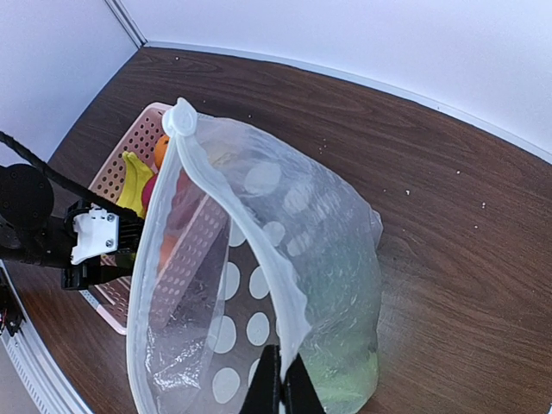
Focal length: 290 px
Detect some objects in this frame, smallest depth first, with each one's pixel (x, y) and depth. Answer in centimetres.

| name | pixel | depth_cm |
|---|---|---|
| pink plastic basket | [110, 300] | 33.1 |
| orange fruit | [160, 148] | 40.2 |
| yellow banana | [137, 173] | 41.6 |

